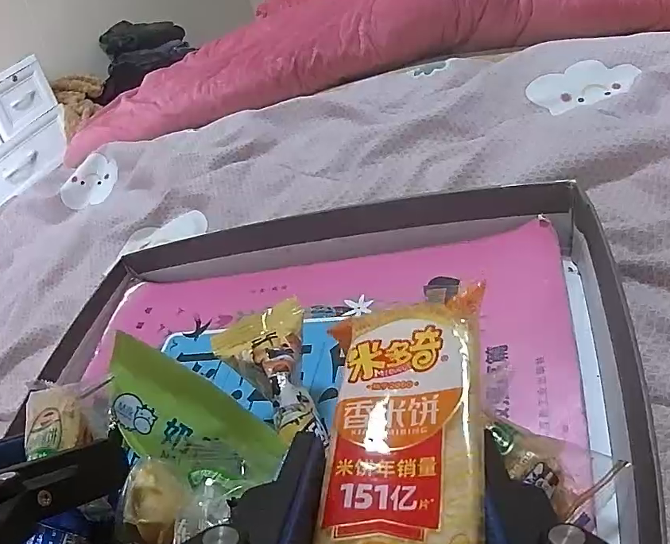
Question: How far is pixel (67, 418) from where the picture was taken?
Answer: about 151 millimeters

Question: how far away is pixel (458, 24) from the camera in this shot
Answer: about 581 millimeters

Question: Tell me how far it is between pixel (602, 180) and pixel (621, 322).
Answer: about 128 millimeters

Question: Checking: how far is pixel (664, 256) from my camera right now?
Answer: about 181 millimeters

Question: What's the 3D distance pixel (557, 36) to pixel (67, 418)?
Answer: about 654 millimeters

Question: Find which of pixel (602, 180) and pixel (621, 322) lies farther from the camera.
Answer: pixel (602, 180)

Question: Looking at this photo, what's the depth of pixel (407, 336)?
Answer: about 119 millimeters

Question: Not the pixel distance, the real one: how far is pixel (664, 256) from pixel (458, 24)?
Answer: about 517 millimeters

